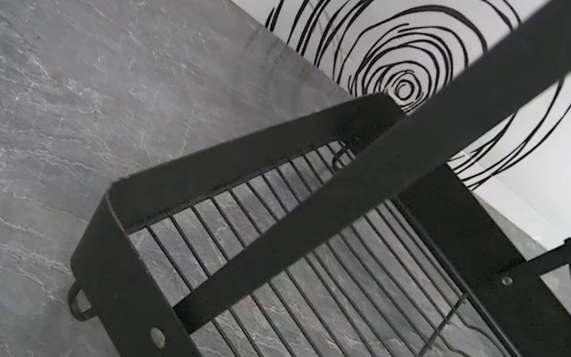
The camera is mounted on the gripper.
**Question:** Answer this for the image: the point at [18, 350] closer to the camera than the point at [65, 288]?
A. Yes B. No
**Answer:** A.

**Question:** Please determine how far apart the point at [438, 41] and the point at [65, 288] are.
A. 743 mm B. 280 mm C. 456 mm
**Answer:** C.

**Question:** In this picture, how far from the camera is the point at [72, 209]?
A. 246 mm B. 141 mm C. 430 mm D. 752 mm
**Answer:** A.

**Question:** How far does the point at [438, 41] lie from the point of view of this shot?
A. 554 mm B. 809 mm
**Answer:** A.

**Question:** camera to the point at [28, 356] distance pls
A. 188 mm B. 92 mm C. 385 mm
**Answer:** A.

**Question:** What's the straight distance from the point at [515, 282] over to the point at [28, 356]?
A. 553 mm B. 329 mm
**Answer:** B.

